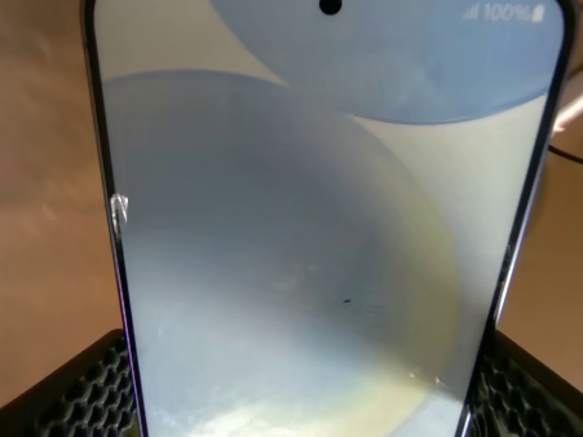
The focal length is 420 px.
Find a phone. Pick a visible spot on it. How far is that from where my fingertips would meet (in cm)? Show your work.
Where the fingertips would meet: pixel (287, 353), depth ≈ 9.5 cm
Phone: pixel (326, 102), depth ≈ 6.9 cm
Ahead = object depth - fingertip depth = 6.9 - 9.5 = -2.6 cm
Right of the fingertips ≈ 0.7 cm
Down from the fingertips ≈ -5.0 cm
Distance = sqrt(ahead^2 + right^2 + down^2) = sqrt((-2.6)^2 + 0.7^2 + (-5.0)^2) = 5.7 cm
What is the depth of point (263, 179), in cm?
7.4
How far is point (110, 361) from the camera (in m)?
0.08
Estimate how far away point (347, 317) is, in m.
0.08
